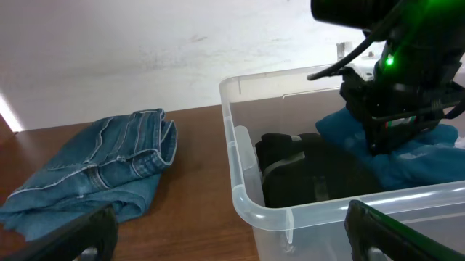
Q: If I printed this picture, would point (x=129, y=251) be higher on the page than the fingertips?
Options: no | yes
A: no
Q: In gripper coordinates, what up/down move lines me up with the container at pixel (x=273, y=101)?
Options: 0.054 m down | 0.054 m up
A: 0.054 m down
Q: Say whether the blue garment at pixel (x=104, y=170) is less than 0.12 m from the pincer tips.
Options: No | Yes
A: No
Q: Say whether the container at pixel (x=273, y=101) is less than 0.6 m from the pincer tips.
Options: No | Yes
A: Yes
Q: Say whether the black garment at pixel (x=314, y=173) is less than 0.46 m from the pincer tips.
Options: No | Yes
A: Yes
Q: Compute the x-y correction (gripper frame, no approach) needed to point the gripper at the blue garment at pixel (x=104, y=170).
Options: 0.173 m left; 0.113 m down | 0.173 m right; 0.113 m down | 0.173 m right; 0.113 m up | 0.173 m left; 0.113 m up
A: 0.173 m left; 0.113 m down
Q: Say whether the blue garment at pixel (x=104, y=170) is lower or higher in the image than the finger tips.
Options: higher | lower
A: higher
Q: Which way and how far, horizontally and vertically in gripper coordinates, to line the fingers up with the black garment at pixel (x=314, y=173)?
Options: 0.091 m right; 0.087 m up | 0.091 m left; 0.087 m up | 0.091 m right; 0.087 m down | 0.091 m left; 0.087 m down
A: 0.091 m right; 0.087 m down
